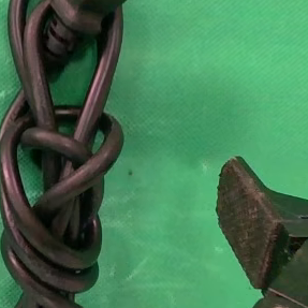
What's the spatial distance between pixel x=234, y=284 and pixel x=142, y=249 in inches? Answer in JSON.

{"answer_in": 1.7}

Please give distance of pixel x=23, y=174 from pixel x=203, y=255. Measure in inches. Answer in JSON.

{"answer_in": 3.3}

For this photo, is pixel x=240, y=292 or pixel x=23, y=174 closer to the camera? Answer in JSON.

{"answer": "pixel x=23, y=174"}

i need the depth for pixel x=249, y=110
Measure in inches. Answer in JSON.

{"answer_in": 7.8}

